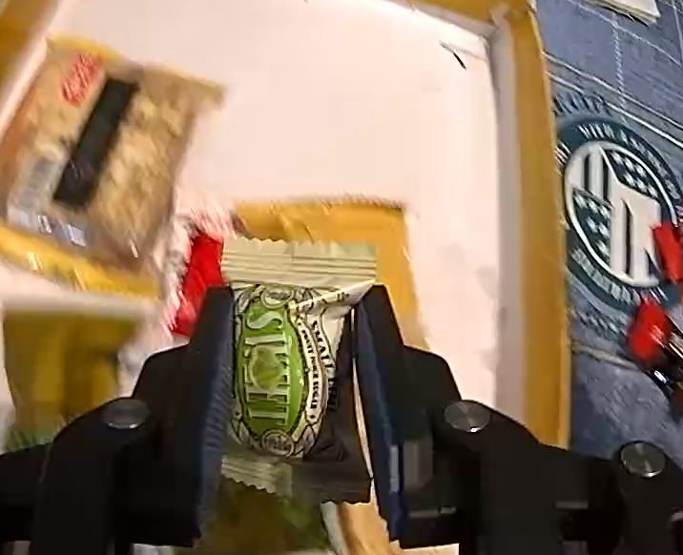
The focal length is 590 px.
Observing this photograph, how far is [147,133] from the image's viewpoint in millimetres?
200

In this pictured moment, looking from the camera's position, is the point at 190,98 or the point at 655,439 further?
the point at 655,439

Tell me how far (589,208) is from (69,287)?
0.794 feet

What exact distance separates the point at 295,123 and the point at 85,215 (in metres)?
0.10

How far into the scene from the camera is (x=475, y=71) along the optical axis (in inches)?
11.20

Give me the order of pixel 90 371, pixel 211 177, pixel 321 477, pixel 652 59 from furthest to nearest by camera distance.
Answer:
pixel 652 59 → pixel 211 177 → pixel 90 371 → pixel 321 477

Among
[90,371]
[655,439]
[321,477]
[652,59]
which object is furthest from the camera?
[652,59]

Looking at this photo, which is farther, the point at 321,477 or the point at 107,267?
the point at 107,267

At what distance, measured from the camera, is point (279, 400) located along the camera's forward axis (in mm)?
112

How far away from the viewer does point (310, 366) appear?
0.373 feet

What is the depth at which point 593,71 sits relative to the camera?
0.32 meters

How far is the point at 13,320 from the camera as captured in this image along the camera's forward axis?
0.18m

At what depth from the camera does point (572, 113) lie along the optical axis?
0.30m

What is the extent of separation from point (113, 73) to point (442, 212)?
14.7 centimetres

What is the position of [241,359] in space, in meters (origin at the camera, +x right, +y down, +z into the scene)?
(-0.019, 0.016, 0.115)

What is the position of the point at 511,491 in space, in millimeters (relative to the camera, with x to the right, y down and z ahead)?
(22, 28, 70)

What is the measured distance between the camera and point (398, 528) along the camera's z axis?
7.4 centimetres

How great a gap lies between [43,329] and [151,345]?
3.6 cm

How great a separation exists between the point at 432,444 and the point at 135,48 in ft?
0.71

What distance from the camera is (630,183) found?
0.30 meters

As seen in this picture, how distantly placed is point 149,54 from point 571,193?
21.4cm

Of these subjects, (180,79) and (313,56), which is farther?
(313,56)

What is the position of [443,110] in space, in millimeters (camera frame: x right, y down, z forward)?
(49, -78, 269)
